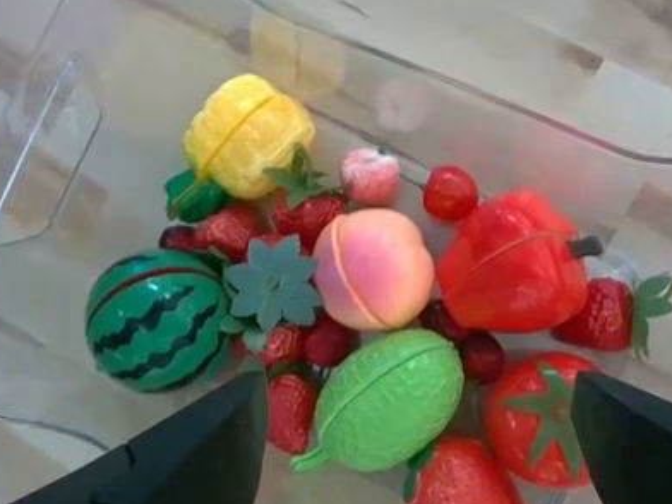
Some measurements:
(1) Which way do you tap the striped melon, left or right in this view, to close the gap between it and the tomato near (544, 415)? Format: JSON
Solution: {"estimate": "right"}
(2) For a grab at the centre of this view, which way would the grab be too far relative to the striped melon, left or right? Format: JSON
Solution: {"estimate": "right"}
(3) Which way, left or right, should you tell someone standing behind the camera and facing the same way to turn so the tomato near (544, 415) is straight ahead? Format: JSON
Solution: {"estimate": "right"}
